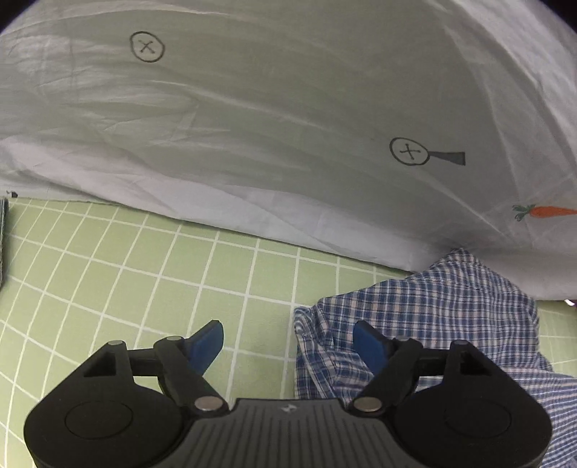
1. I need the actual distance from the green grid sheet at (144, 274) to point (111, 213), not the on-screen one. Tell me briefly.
About 92 millimetres, straight-line.
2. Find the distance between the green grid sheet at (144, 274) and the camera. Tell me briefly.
213 millimetres.
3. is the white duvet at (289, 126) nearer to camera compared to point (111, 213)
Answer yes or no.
yes
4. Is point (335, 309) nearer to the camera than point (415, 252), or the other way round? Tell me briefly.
Point (335, 309), I think.
